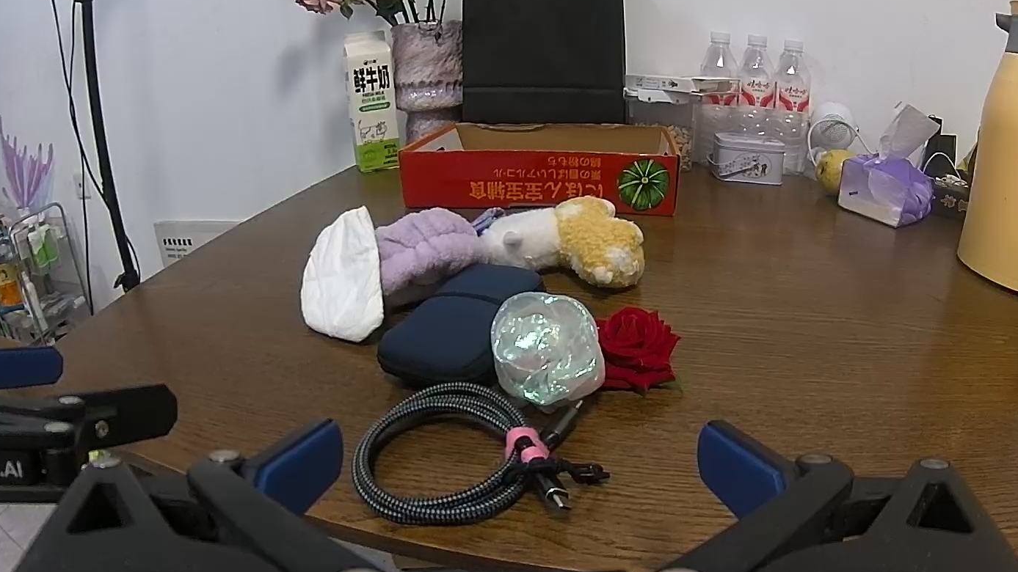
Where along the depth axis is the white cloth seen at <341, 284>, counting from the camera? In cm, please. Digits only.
38.0

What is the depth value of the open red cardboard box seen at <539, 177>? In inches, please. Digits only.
23.7

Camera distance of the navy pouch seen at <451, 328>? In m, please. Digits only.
0.325

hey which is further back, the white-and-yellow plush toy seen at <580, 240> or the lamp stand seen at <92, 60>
lamp stand

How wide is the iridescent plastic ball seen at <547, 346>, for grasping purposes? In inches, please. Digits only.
2.1

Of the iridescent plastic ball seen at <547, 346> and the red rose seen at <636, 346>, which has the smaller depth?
iridescent plastic ball

